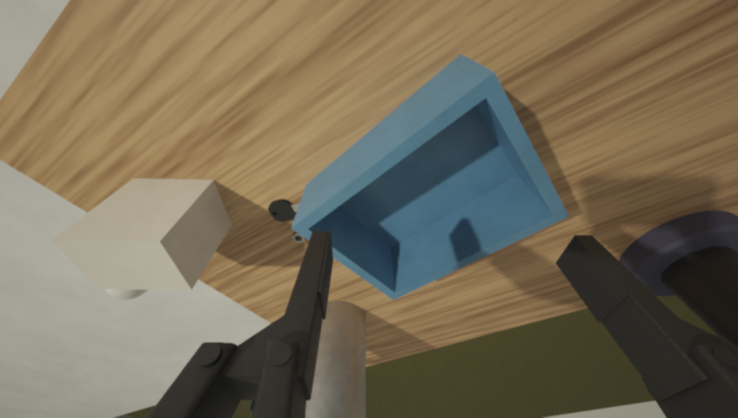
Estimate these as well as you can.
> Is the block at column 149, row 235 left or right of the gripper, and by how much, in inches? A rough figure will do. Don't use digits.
Left by six inches.
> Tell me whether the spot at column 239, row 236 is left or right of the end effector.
Left.
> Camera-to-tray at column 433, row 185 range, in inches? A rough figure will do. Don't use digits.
Seven inches.
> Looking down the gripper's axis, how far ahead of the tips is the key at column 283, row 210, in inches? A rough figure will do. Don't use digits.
Four inches.
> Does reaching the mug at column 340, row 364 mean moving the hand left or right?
Left.
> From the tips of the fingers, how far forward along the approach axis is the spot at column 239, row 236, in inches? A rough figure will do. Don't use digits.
Four inches.
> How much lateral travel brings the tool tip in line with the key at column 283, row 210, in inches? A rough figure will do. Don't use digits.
Left by four inches.
